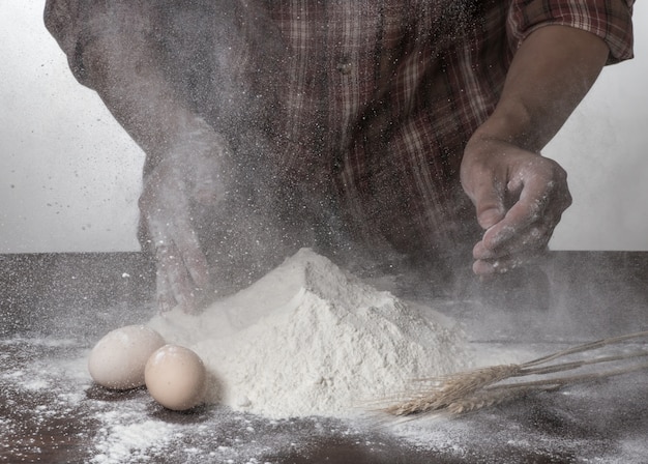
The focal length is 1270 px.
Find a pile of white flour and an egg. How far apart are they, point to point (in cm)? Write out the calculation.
Pile of white flour: pixel (314, 342), depth ~ 92.3 cm
Egg: pixel (123, 356), depth ~ 91.3 cm
Difference in the image plane ~ 13.7 cm
Depth difference = 92.3 - 91.3 = 1.0 cm
Total distance = sqrt(difference in the image plane**2 + depth difference**2) = sqrt(13.7**2 + 1.0**2) = 13.7 cm
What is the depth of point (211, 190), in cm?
107.0
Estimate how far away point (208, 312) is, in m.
1.018
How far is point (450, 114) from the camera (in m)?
1.241
